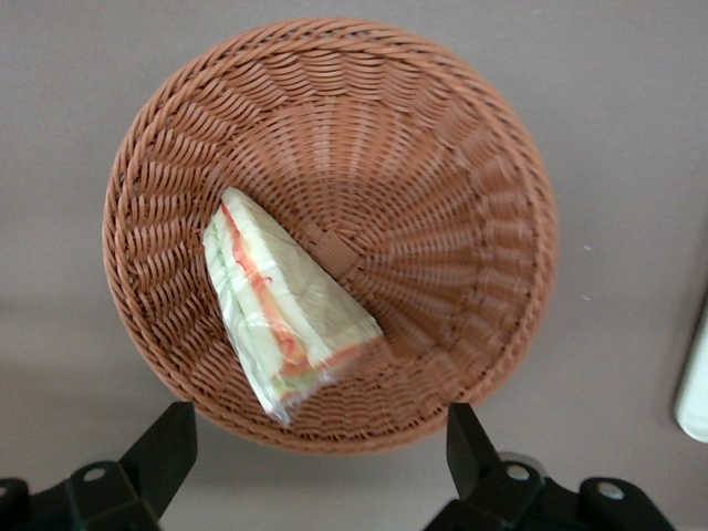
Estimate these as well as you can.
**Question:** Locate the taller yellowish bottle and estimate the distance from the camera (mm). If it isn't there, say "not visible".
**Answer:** not visible

**Question:** At which pixel can you see a sandwich, and how far away, in mm? If it isn't there, say "not visible".
**Answer:** (290, 304), 235 mm

**Question:** Please identify which of point (459, 500) and point (587, 143) is nearest the camera.
**Answer:** Point (459, 500).

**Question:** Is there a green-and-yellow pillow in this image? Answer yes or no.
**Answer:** No.

**Question:** What depth does the camera see point (19, 107) at, in mm?
**Answer:** About 296 mm.

**Question:** How far from the camera would you say the round reddish-brown wicker basket at pixel (465, 166) is, in mm? If it isn't there, say "not visible".
**Answer:** About 294 mm.

